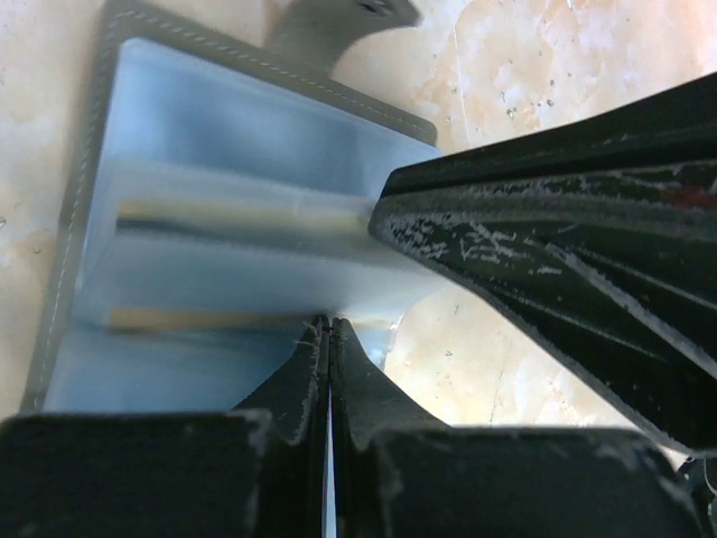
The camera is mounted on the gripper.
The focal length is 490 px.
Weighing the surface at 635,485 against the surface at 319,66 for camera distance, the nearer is the surface at 635,485.
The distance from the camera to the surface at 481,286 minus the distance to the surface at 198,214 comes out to -2.3 centimeters.
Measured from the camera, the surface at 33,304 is 11.7 centimeters away.
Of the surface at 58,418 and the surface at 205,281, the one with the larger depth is the surface at 205,281.
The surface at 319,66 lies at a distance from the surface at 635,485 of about 13.9 centimeters.
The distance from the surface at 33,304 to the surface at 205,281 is 4.3 centimeters.
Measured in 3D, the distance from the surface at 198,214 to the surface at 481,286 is 7.3 centimeters.
